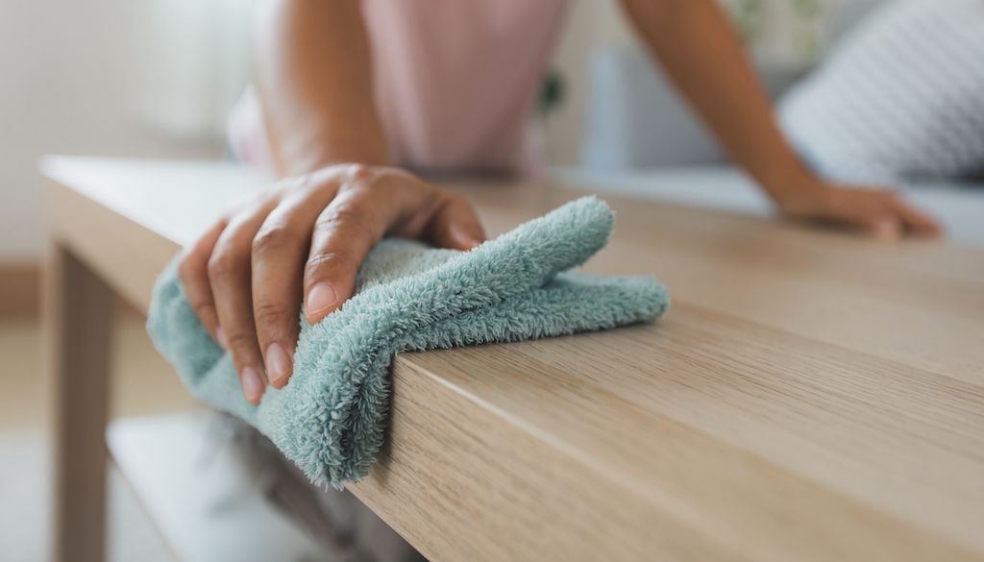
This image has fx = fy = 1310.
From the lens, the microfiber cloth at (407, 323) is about 56.3 cm away.
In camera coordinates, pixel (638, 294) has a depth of 65.0 cm.
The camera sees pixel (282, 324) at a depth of 61.8 cm.
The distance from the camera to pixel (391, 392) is 57.0 cm.
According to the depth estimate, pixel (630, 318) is 64.4 cm from the camera.
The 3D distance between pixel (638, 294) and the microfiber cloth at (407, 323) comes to 14.0 cm.
